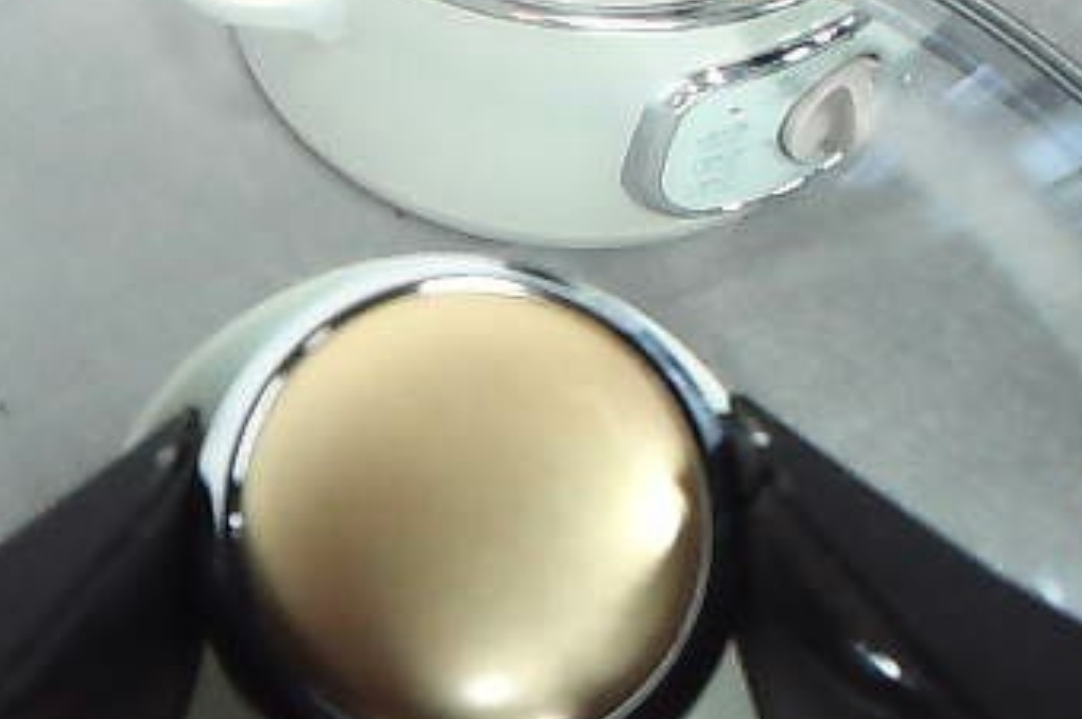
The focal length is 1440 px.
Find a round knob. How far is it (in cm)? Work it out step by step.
Location: (475, 507)
Opposite edges: (243, 523), (708, 523)
Size in the image = 708 - 243 = 465 px
True size ≈ 3.5 cm
Distance from the camera = focal length * true size / size in the image = 1440 * 3.5 / 465 = 10.8 cm
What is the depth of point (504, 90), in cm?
41.1
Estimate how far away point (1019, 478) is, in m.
0.460
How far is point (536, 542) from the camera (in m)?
0.105
